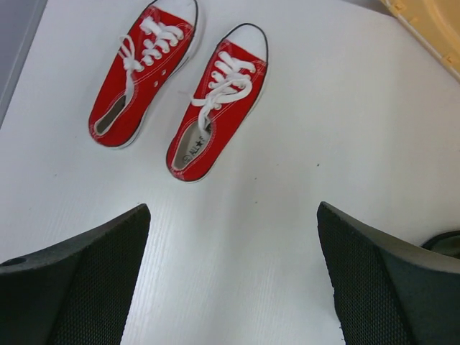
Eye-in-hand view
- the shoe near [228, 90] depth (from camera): 14.6 inches.
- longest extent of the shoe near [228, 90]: 9.4 inches.
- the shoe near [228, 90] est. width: 3.0 inches.
